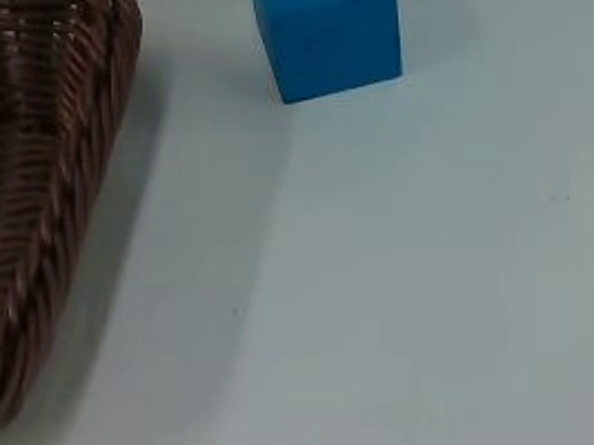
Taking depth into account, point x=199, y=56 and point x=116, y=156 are 5.8 cm apart.
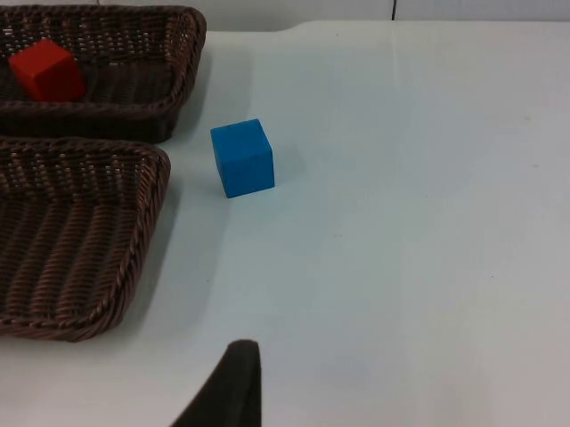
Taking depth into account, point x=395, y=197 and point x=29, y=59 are 40.0 cm apart.
